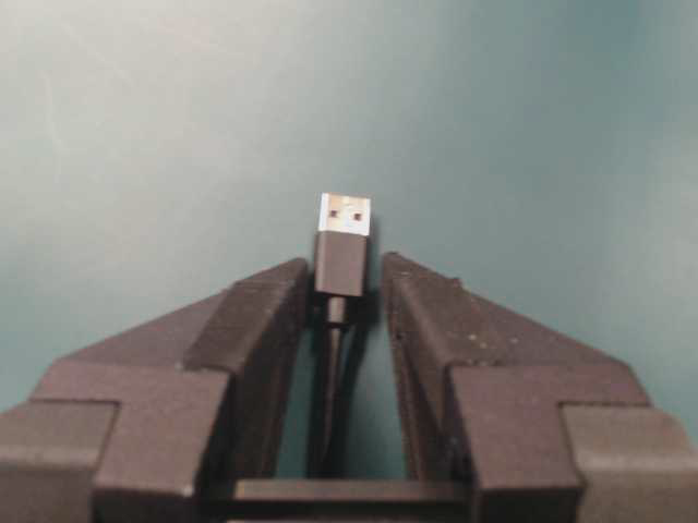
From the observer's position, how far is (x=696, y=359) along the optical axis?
0.14m
